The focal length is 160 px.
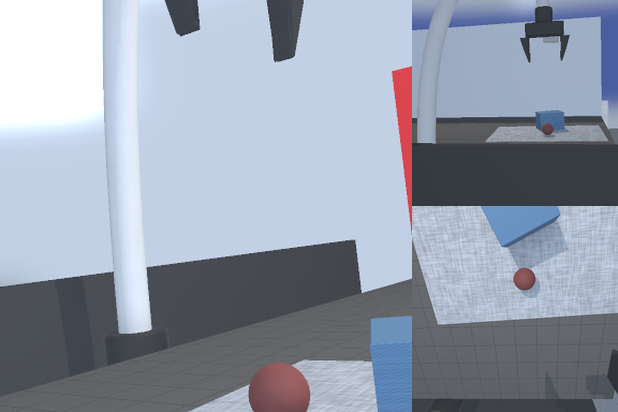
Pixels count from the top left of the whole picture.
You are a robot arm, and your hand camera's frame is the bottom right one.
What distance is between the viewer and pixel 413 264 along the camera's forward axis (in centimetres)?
35.3

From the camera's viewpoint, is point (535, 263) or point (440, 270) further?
point (440, 270)

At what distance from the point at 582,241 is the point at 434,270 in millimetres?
303

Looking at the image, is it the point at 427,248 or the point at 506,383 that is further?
the point at 506,383

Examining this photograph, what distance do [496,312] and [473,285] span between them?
0.076 meters

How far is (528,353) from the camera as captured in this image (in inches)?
15.80

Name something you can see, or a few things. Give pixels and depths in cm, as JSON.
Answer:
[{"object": "box", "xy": [519, 221], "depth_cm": 24.1}, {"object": "ball", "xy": [524, 279], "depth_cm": 29.5}]

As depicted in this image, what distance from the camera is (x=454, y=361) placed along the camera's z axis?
0.432 meters

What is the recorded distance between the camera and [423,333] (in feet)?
1.349

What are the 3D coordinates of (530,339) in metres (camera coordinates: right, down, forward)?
(0.037, 0.074, 0.388)

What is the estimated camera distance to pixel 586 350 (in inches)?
15.05

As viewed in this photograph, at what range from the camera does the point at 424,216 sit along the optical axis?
317 millimetres

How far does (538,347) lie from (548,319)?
0.262 feet

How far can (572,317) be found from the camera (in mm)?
357

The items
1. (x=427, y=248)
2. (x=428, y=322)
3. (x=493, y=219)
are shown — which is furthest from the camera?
(x=428, y=322)

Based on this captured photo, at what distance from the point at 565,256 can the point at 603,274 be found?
87mm

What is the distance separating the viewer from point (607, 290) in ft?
1.076

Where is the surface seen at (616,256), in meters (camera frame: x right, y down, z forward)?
(0.197, -0.101, 0.304)
